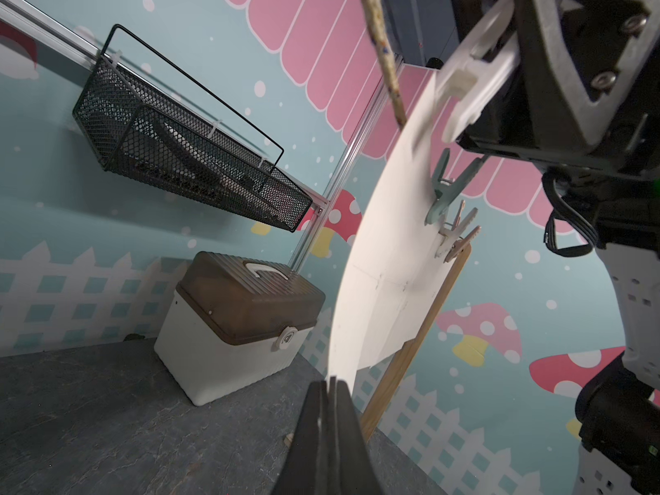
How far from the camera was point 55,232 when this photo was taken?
0.413 metres

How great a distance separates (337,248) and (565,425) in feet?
2.217

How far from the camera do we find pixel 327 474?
0.231 feet

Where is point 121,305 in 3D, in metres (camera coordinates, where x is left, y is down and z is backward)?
(0.418, 0.108, -0.545)

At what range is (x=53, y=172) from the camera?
38.3 cm

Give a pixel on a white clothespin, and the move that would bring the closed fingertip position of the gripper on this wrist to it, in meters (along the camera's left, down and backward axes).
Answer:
[463,85], offset (-0.055, -0.109, -0.014)

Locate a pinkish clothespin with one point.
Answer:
(456, 230)

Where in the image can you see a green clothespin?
[446,189]

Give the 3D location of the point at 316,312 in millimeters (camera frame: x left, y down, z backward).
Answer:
(37, 157, -723)

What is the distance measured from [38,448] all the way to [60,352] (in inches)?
6.44

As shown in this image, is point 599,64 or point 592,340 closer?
point 599,64

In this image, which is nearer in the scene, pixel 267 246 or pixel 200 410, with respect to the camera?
pixel 200 410

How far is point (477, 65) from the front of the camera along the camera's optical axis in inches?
4.11

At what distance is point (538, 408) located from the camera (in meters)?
0.645

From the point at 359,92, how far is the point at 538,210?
58.8cm

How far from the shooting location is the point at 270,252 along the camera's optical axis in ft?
2.806

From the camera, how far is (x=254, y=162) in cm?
60.1

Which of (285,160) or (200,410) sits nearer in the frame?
(200,410)

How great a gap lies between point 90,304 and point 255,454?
1.275 ft

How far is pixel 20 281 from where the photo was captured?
403 millimetres
